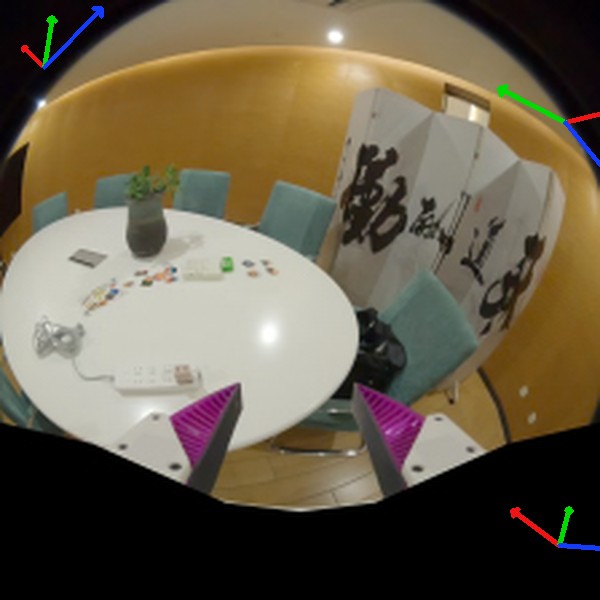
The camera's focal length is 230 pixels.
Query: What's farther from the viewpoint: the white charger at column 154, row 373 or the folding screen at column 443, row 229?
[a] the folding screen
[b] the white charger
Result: a
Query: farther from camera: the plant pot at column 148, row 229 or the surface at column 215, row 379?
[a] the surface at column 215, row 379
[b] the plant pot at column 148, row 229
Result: b
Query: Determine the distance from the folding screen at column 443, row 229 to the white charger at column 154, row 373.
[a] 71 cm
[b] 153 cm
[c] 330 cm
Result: b
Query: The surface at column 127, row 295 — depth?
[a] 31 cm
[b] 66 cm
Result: b
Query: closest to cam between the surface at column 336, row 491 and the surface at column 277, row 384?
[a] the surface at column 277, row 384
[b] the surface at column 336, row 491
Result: a
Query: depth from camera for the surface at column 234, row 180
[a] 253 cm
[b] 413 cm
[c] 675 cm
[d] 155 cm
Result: a
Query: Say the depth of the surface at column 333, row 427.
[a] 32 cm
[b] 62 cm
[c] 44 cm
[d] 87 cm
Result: d
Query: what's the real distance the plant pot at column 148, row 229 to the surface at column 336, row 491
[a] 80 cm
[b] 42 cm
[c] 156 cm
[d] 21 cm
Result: c
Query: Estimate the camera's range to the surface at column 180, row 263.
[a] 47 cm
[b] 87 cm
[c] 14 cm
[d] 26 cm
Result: b
